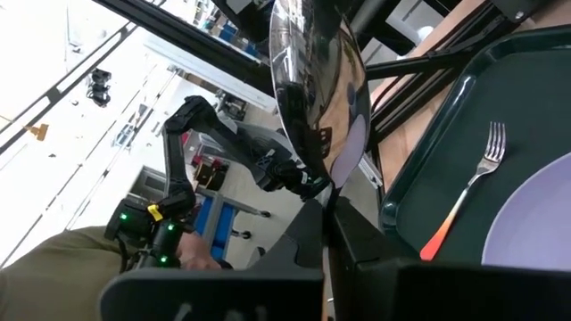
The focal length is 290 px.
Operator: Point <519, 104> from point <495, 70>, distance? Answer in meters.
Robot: 0.09 m
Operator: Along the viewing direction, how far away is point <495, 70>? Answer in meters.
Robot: 0.43 m
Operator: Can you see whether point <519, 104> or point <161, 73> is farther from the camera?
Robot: Point <161, 73>
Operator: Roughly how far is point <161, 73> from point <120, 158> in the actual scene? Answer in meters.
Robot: 1.69 m
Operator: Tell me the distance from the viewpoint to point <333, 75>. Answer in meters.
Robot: 0.10 m
